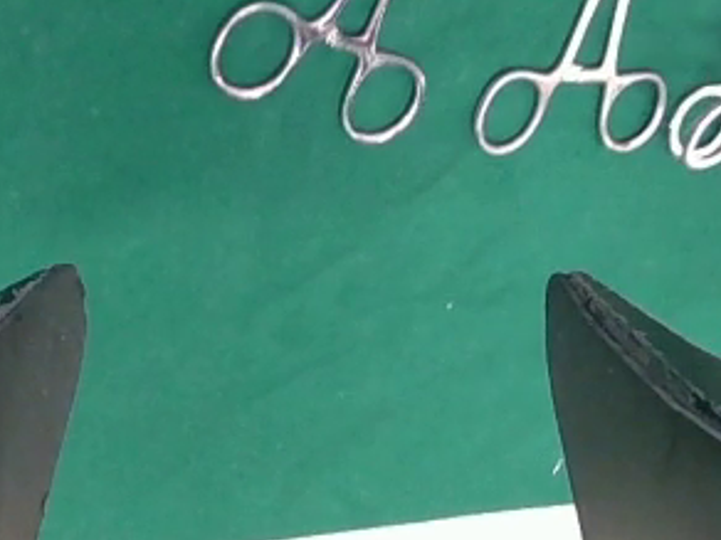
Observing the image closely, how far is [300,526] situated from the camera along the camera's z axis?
0.379 m

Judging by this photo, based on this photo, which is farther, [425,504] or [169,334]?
[425,504]

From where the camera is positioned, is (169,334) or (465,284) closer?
(169,334)

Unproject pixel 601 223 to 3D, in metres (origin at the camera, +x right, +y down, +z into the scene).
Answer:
(0.084, -0.017, 0.341)

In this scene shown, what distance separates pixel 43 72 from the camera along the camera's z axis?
0.236 m

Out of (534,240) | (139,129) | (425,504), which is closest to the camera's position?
(139,129)

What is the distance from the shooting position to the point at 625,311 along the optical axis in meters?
0.123

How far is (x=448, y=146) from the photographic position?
0.296m

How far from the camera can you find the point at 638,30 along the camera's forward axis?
0.297 meters

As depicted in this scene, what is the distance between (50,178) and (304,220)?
0.251 ft

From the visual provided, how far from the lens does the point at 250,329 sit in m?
0.312

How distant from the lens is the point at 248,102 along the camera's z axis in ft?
0.862

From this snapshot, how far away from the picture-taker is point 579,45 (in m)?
0.291

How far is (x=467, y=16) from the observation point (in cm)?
27.2

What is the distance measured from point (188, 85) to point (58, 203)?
1.89 inches

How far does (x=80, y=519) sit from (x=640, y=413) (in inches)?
10.61

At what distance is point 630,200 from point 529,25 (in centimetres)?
8.7

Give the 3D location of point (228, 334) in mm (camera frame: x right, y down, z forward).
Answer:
(-42, 20, 309)

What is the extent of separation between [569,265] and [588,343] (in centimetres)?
22.7

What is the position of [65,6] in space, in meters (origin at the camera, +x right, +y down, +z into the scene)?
(-0.071, -0.064, 0.229)

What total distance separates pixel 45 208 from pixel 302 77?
0.078 metres

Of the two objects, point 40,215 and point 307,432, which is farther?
point 307,432

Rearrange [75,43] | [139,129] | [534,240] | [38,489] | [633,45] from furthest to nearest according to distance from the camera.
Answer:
[534,240] → [633,45] → [139,129] → [75,43] → [38,489]
